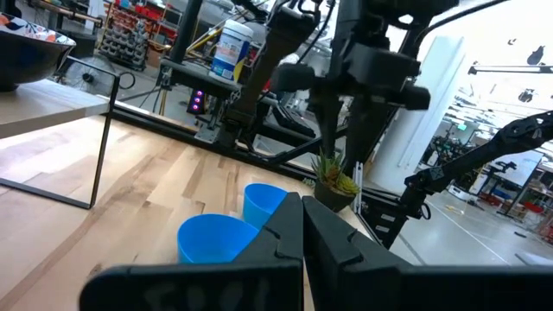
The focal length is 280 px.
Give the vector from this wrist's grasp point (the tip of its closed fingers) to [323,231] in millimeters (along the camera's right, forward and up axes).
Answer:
(2, -35, -1)

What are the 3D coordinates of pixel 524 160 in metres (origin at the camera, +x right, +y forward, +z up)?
(4.102, 4.613, -0.045)

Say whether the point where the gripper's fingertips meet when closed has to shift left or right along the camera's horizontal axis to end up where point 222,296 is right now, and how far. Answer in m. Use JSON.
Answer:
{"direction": "left", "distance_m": 0.017}

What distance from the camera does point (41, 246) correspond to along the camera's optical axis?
33.8 cm

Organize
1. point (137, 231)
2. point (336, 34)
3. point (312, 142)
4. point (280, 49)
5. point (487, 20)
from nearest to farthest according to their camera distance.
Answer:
point (336, 34) → point (137, 231) → point (280, 49) → point (312, 142) → point (487, 20)

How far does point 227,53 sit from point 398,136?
12.799ft

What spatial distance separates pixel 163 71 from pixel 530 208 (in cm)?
596.0

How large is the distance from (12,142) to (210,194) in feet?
1.249

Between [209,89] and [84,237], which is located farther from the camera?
[209,89]

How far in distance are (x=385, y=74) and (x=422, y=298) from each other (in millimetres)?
276

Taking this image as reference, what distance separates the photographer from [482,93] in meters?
4.722

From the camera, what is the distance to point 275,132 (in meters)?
1.293

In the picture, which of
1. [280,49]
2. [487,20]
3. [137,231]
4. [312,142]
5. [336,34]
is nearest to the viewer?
[336,34]

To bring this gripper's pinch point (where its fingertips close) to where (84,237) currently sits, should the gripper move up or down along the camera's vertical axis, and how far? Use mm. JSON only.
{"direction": "down", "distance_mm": 90}

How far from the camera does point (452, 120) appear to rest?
4.960 m

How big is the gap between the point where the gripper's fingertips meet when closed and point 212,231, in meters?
0.304

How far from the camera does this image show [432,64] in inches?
159.94

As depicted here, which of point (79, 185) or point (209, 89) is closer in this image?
point (79, 185)

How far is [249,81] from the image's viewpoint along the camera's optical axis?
2.205 ft

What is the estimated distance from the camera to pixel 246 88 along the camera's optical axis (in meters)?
0.693

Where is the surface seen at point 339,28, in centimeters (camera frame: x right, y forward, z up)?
(7.1, 33.0, 15.3)

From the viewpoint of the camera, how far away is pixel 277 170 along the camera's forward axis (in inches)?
41.45

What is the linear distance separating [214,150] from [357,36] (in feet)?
2.445

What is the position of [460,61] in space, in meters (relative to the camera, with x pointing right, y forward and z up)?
(2.611, 3.974, 1.376)

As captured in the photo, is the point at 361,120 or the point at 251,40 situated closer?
the point at 361,120

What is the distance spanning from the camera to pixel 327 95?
0.332 metres

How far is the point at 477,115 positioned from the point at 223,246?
5699 millimetres
